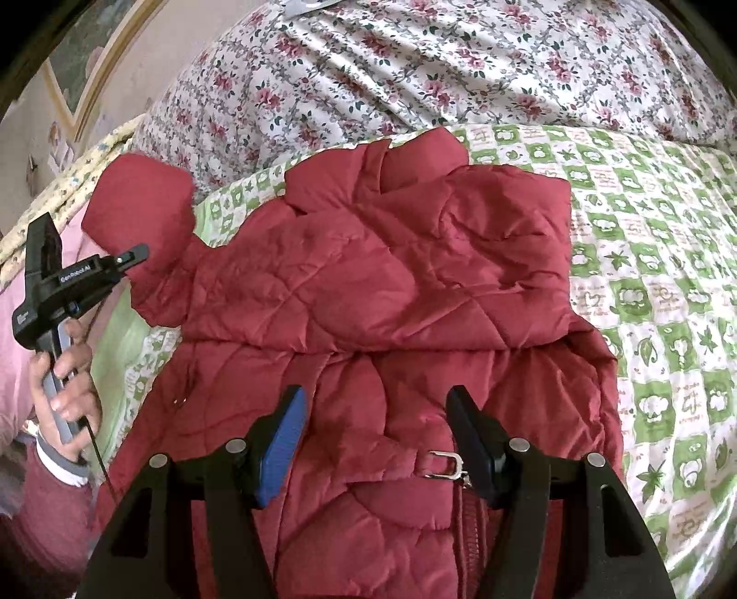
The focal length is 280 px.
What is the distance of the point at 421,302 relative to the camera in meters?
0.200

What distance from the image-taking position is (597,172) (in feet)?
0.798

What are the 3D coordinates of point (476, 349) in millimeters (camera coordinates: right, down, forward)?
(65, 22, 172)

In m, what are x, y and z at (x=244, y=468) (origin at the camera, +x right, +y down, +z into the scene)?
(-0.037, 0.043, 0.066)

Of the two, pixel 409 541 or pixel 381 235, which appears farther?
pixel 381 235

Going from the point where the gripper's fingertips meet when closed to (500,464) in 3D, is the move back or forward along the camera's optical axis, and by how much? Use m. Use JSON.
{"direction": "back", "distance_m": 0.063}

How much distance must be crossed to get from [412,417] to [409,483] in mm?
42

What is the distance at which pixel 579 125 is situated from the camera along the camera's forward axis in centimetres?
27.8

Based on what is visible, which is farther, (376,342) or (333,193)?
(333,193)

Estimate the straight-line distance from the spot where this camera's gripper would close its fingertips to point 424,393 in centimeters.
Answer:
5.5

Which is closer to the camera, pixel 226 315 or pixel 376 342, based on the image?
pixel 376 342

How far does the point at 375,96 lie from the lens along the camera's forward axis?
340mm

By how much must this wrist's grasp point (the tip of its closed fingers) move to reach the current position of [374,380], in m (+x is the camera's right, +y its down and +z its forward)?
(0.000, 0.010, 0.068)

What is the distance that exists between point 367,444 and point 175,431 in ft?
0.749

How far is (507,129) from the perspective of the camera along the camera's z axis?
31.4 centimetres

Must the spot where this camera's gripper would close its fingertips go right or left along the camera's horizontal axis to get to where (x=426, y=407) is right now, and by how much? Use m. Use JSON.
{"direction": "right", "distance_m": 0.031}

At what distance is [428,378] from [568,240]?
159mm

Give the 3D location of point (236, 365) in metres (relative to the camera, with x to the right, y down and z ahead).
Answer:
(-0.132, 0.048, 0.247)

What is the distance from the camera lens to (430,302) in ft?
0.636

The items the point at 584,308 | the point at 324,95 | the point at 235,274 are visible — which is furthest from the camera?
the point at 324,95

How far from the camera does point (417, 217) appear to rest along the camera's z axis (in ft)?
0.762

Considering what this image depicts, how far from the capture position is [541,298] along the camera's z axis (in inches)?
6.49

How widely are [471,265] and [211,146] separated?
56.6 cm

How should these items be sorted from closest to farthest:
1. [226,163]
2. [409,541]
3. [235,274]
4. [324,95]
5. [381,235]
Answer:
1. [409,541]
2. [381,235]
3. [235,274]
4. [324,95]
5. [226,163]

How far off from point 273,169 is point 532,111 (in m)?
0.465

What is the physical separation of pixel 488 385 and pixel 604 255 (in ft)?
0.585

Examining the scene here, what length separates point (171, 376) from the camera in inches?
11.13
